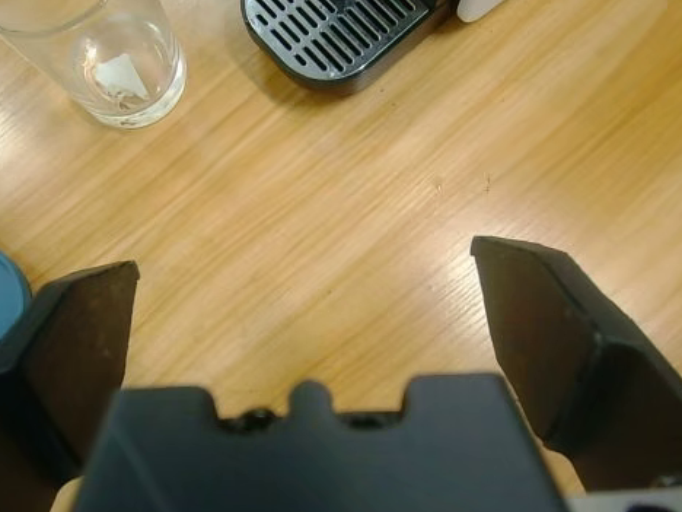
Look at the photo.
dist the surface at (x=453, y=280) to the surface at (x=520, y=148)	8.2 centimetres
closer to viewer the surface at (x=223, y=361) vs the surface at (x=26, y=410)	the surface at (x=26, y=410)
camera range gap the surface at (x=209, y=29) over the surface at (x=579, y=435)	17.5 centimetres
the surface at (x=520, y=148) depth from viewpoint	25.1 centimetres
range to the surface at (x=453, y=280)	23.6 centimetres
distance camera to the surface at (x=190, y=133)	24.7 centimetres
